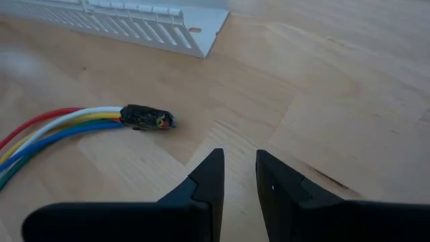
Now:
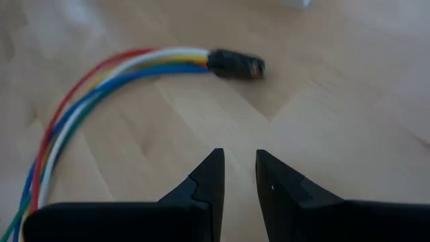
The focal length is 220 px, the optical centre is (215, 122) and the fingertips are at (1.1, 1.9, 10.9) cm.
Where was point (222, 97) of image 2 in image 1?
[140, 150]
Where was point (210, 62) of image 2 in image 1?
[122, 116]
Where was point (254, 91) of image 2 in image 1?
[168, 139]
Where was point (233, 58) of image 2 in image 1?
[141, 112]
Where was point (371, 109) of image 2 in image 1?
[268, 144]
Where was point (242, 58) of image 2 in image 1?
[149, 111]
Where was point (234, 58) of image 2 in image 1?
[142, 112]
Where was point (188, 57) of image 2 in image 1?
[103, 114]
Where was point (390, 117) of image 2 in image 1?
[283, 150]
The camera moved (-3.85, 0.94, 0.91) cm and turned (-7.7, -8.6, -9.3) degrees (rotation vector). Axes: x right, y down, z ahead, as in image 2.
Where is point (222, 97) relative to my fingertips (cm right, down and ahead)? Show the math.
In image 1: (140, 150)
Lens distortion: small
Corrected for the turn = (140, 150) rotated by (7.7, 8.6, 9.3) degrees = (174, 111)
Disparity in x = 174 - 222 = -48 px
Pixels from centre = 174 - 215 = -41 px
Depth = (focal length · move right - pixels from centre · move ahead) / disparity = (220 · (-3.85) - (-41) · 0.91) / (-48) = (-847 - (-37.31)) / (-48) = -809.69 / (-48) = 16.9 cm
Right of the camera = (x - centre x) · depth / focal length = (222 - 215) · 16.9 / 220 = 0.5 cm
Down from the camera = (y - centre y) · depth / focal length = (97 - 122) · 16.9 / 220 = -1.9 cm
From the fingertips = (right, down, depth) - fingertips = (0.5, -1.9, 16.9) - (1.1, 1.9, 10.9) = (-0.6, -3.8, 6.0) cm
Would closing now pinch that exact spot? no
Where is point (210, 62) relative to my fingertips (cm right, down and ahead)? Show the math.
In image 1: (122, 116)
Lens distortion: small
Corrected for the turn = (122, 116) rotated by (7.7, 8.6, 9.3) degrees = (162, 75)
Disparity in x = 162 - 210 = -48 px
Pixels from centre = 162 - 215 = -53 px
Depth = (focal length · move right - pixels from centre · move ahead) / disparity = (220 · (-3.85) - (-53) · 0.91) / (-48) = (-847 - (-48.23)) / (-48) = -798.77 / (-48) = 16.6 cm
Right of the camera = (x - centre x) · depth / focal length = (210 - 215) · 16.6 / 220 = -0.4 cm
Down from the camera = (y - centre y) · depth / focal length = (62 - 122) · 16.6 / 220 = -4.5 cm
From the fingertips = (right, down, depth) - fingertips = (-0.4, -4.5, 16.6) - (1.1, 1.9, 10.9) = (-1.5, -6.4, 5.7) cm
Would closing now pinch that exact spot? no
